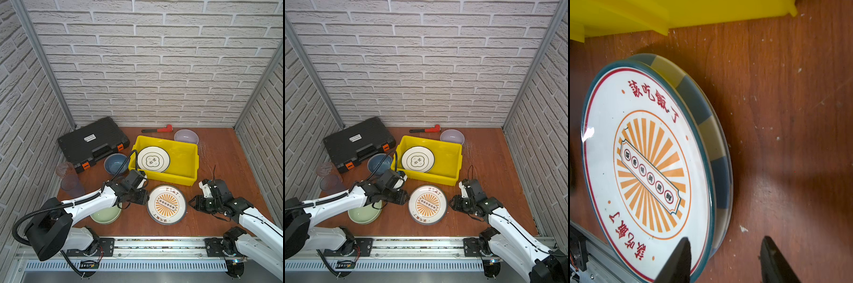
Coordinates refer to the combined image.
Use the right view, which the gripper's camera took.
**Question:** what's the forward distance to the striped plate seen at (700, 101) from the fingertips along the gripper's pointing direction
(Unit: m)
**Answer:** around 0.066 meters

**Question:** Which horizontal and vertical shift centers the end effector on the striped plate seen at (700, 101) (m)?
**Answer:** left: 0.016 meters; up: 0.055 meters

